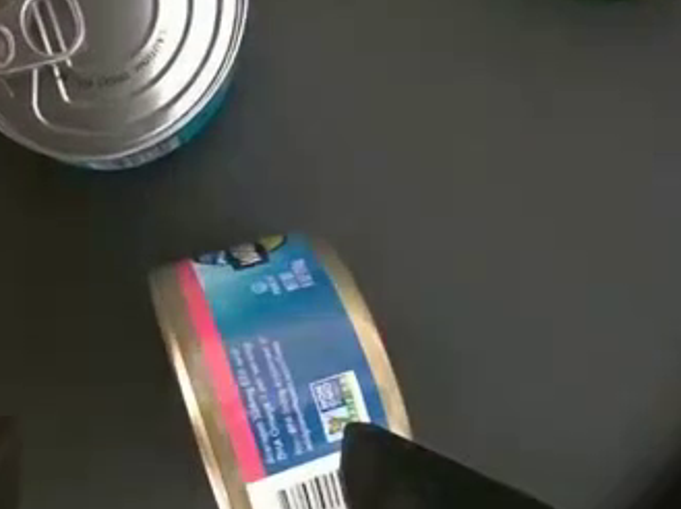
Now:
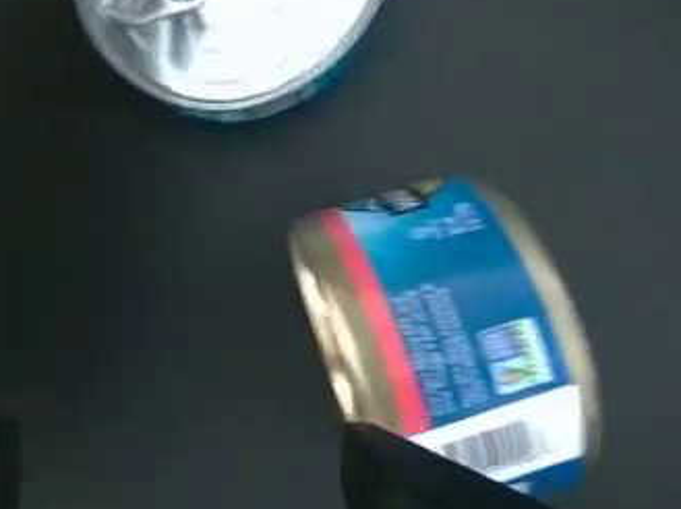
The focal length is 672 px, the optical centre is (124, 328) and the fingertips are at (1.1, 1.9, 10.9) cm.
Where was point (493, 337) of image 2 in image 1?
[322, 388]
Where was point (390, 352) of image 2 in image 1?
[228, 403]
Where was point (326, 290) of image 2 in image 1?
[173, 341]
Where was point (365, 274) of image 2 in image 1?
[208, 326]
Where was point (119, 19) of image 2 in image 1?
out of view
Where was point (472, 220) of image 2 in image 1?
[306, 277]
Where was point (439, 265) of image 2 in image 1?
[275, 319]
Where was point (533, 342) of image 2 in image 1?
[355, 393]
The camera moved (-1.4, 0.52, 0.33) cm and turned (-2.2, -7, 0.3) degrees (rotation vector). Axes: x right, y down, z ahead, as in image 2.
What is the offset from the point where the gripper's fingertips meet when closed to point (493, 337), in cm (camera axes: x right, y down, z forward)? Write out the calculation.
Same point in image 1: (322, 388)
Lens distortion: small
Corrected for the turn = (322, 388) rotated by (2.2, 7, -0.3) degrees = (415, 363)
Disparity in x = 415 − 493 = -78 px
Pixels from centre = 415 − 124 = 291 px
Depth = (focal length × move right − pixels from centre × move ahead) / disparity = (672 × (-1.4) − 291 × 0.33) / (-78) = (-940.8 − 96.03) / (-78) = -1036.83 / (-78) = 13.3 cm
Right of the camera = (x − centre x) × depth / focal length = (493 − 124) × 13.3 / 672 = 7.3 cm
Down from the camera = (y − centre y) × depth / focal length = (337 − 328) × 13.3 / 672 = 0.2 cm
Offset = (right, down, depth) − fingertips = (7.3, 0.2, 13.3) − (1.1, 1.9, 10.9) = (6.2, -1.7, 2.4) cm
If I closed now, would that point be between the fingertips? no
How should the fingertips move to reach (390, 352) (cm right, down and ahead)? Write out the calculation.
Same point in image 1: (228, 403)
Lens distortion: small
Corrected for the turn = (228, 403) rotated by (2.2, 7, -0.3) degrees = (314, 378)
Disparity in x = 314 − 390 = -76 px
Pixels from centre = 314 − 124 = 190 px
Depth = (focal length × move right − pixels from centre × move ahead) / disparity = (672 × (-1.4) − 190 × 0.33) / (-76) = (-940.8 − 62.7) / (-76) = -1003.5 / (-76) = 13.2 cm
Right of the camera = (x − centre x) × depth / focal length = (390 − 124) × 13.2 / 672 = 5.2 cm
Down from the camera = (y − centre y) × depth / focal length = (352 − 328) × 13.2 / 672 = 0.5 cm
Offset = (right, down, depth) − fingertips = (5.2, 0.5, 13.2) − (1.1, 1.9, 10.9) = (4.1, -1.4, 2.3) cm
If I closed now, would that point be between the fingertips? no
